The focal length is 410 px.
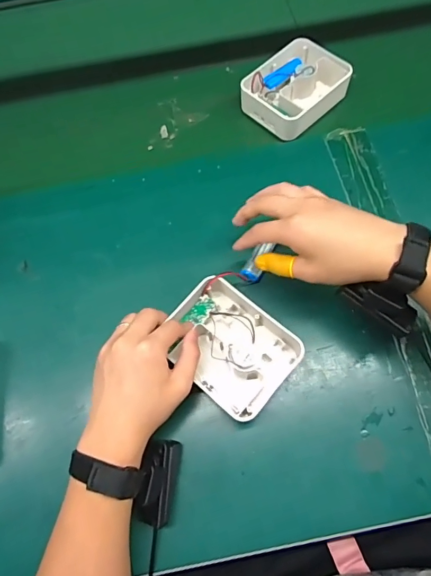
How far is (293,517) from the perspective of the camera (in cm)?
38.7

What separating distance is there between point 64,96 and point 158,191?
246 mm

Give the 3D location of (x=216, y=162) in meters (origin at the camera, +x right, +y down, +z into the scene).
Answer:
(0.001, -0.162, 0.529)

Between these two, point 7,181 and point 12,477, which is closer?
point 12,477

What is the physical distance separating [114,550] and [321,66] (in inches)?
23.78

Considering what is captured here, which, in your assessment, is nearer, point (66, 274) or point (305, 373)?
point (305, 373)

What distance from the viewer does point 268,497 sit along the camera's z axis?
0.39m

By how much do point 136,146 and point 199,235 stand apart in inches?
6.39

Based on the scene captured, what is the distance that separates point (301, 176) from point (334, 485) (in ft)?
1.14

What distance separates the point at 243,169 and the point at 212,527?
401mm

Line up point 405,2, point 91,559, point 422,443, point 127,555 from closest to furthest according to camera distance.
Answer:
point 91,559 → point 127,555 → point 422,443 → point 405,2

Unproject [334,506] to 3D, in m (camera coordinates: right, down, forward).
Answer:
(0.114, 0.208, 0.389)

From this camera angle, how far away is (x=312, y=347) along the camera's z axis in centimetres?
44.0

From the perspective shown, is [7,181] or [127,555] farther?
[7,181]

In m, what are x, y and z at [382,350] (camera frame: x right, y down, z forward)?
(0.178, 0.066, 0.434)

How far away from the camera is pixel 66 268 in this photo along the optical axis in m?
0.48

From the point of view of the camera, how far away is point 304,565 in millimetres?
492

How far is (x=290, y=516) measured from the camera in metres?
0.39

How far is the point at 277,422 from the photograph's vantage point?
0.42 metres

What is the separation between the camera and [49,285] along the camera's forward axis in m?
0.48

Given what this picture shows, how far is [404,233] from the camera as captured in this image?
0.34 metres

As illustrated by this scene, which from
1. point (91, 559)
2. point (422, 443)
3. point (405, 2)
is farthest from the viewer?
point (405, 2)

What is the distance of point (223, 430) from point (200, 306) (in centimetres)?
13.0
